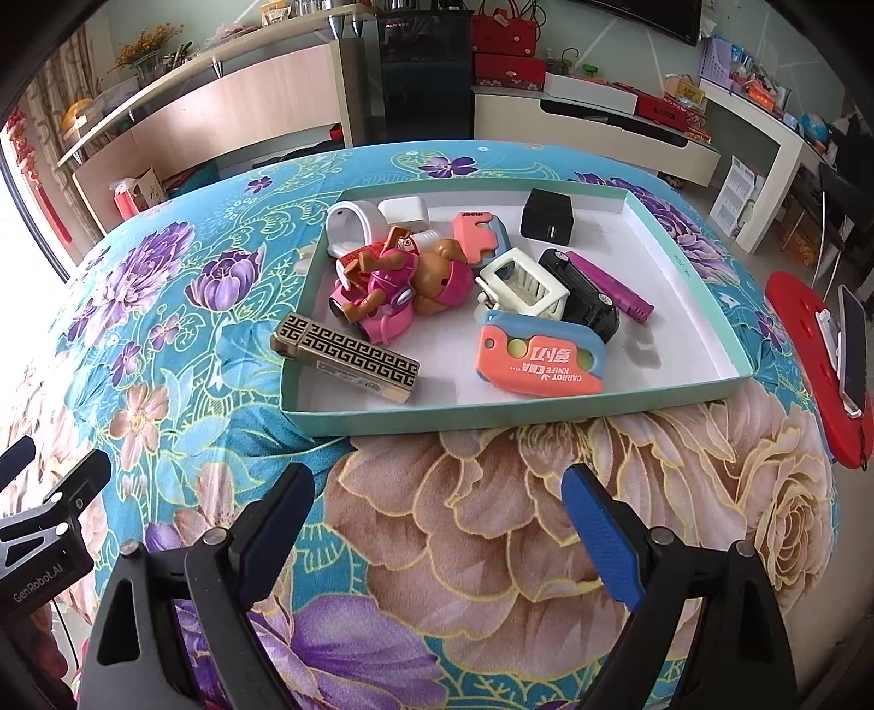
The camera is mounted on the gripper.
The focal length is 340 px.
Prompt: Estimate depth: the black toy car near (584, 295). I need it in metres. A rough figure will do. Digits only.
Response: 0.19

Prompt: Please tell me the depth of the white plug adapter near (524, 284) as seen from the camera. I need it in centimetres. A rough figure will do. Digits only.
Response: 20

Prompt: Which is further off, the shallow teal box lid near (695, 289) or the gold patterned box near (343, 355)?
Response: shallow teal box lid

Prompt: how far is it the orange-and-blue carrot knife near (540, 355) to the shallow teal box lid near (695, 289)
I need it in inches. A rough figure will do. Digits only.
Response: 7

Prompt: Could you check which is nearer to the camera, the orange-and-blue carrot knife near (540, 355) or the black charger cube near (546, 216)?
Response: orange-and-blue carrot knife

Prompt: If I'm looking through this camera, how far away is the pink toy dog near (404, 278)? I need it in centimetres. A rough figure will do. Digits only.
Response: 19

